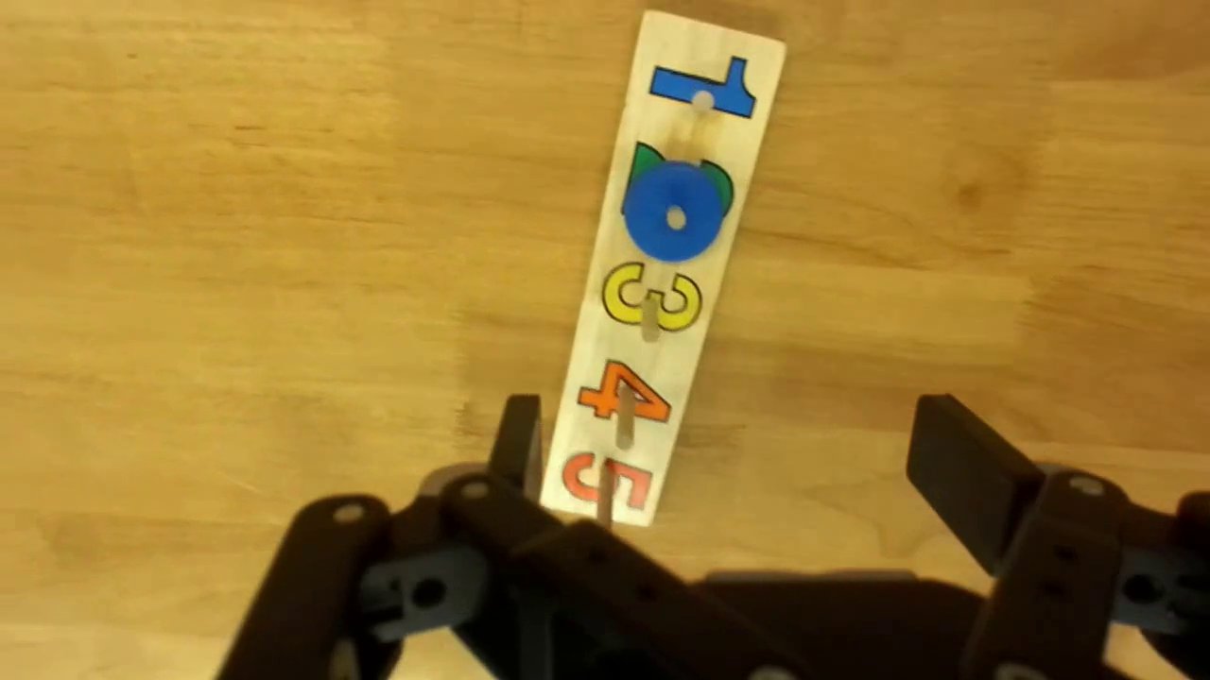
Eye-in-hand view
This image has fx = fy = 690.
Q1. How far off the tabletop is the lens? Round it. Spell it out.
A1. Twenty-eight centimetres.

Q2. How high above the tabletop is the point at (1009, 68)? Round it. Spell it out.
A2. Zero centimetres.

